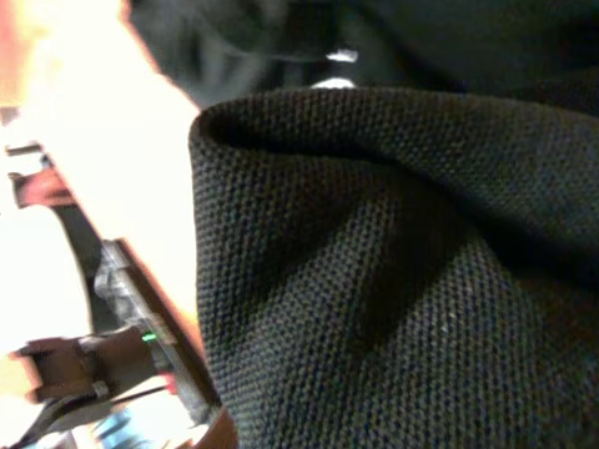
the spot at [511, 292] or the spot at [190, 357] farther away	The spot at [190, 357]
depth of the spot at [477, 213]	0.07 m
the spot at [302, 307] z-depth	0.06 m
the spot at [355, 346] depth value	0.06 m
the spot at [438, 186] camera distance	0.07 m
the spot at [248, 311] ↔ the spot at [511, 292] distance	0.04 m
